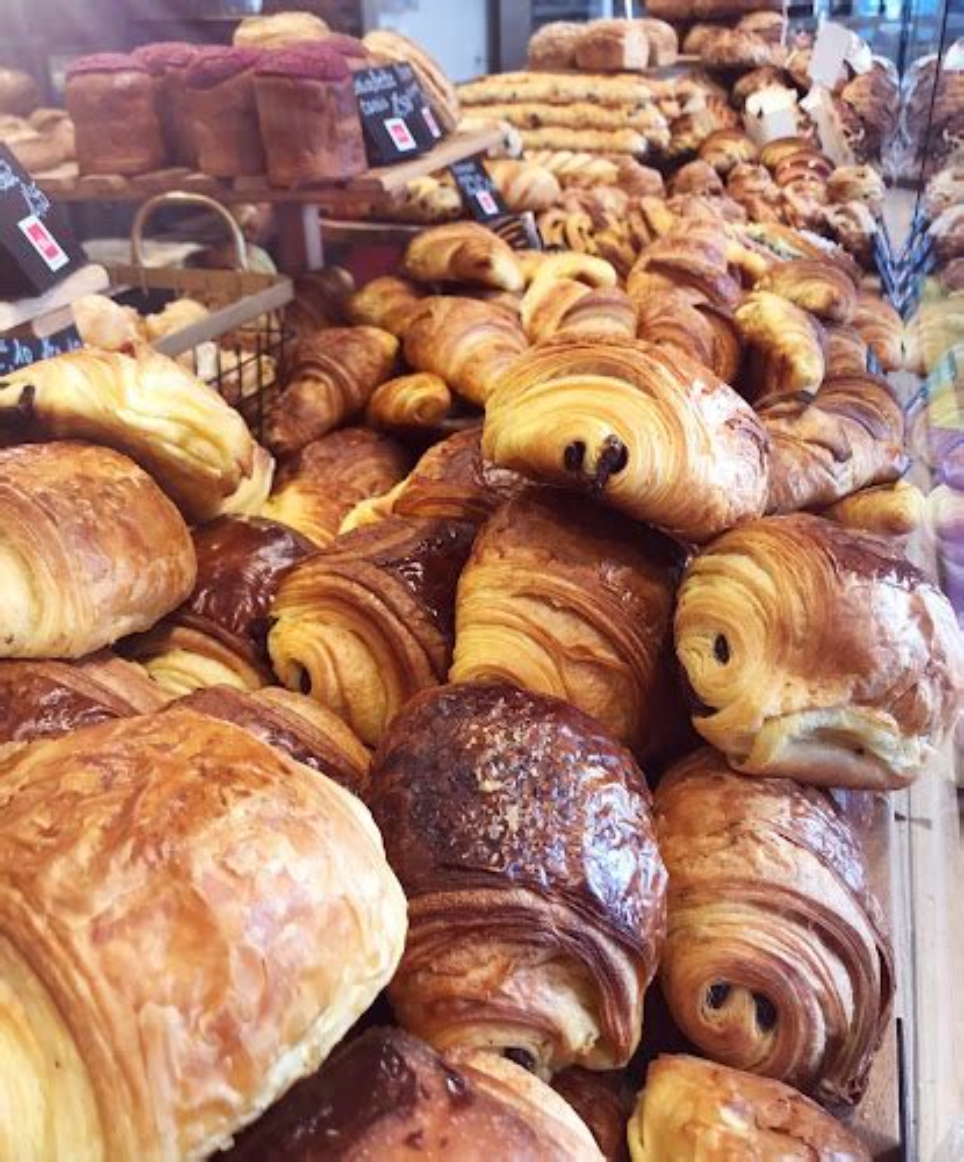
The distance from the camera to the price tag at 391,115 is one hundred fifty-three centimetres.
